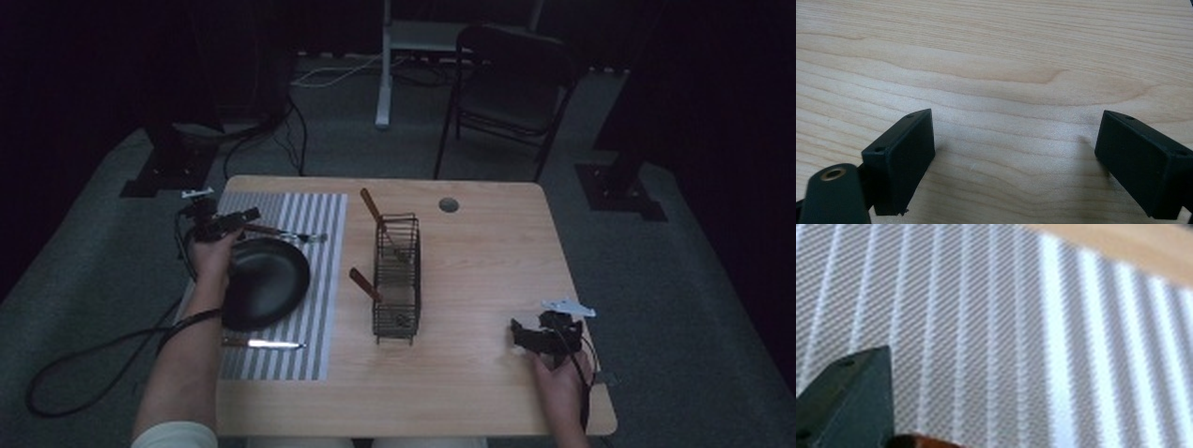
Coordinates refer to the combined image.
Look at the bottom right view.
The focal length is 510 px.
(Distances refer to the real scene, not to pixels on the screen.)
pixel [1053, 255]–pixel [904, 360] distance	103 mm
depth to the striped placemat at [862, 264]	190 mm
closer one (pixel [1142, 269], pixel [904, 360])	pixel [904, 360]
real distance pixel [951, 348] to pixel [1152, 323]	114 mm
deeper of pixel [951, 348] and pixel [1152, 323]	pixel [1152, 323]
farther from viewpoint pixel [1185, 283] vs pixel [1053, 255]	pixel [1185, 283]
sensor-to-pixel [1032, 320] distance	215 mm
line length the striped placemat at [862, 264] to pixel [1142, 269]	154 mm
